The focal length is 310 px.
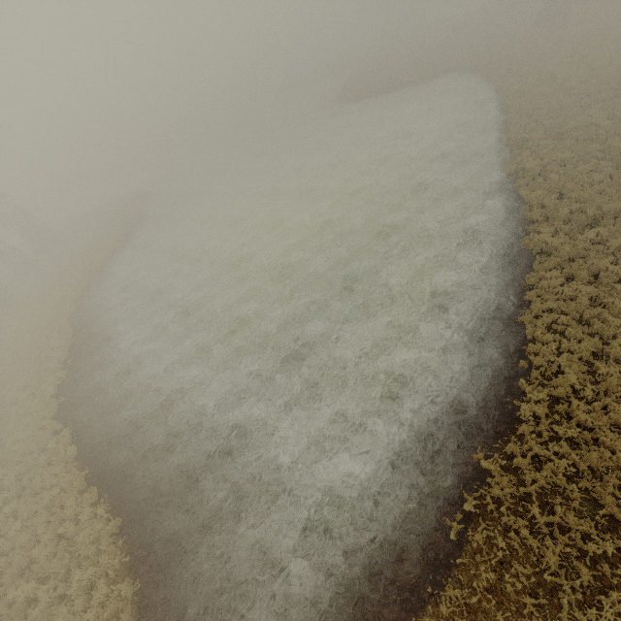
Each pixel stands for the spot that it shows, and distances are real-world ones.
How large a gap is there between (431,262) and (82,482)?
20021 millimetres

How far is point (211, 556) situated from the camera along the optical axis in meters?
10.5

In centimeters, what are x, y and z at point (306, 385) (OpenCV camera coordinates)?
(-20, 342, 1412)

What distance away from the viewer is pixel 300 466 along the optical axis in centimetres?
1170

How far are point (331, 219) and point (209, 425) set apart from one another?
1698 centimetres

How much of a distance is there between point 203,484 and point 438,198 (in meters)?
21.2

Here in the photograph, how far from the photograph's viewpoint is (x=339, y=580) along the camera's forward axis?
8.98 meters

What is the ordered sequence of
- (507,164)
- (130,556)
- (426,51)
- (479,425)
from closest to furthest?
(479,425)
(130,556)
(507,164)
(426,51)

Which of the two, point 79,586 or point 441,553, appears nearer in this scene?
point 441,553

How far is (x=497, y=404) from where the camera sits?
35.1ft

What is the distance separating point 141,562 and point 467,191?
82.2 ft

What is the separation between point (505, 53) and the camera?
3431cm

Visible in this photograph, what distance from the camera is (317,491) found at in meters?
10.9

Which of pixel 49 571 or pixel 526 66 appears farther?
pixel 526 66

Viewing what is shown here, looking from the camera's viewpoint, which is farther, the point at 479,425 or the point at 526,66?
the point at 526,66

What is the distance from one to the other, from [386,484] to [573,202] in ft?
53.9

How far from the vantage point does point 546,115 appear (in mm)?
22578

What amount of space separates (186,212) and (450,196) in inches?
1140

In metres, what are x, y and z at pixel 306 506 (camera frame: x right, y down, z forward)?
(-0.15, 6.75, 10.67)

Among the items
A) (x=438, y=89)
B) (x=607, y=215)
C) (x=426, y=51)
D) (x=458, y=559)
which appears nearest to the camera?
(x=458, y=559)

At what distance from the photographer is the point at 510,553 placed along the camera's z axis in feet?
26.6
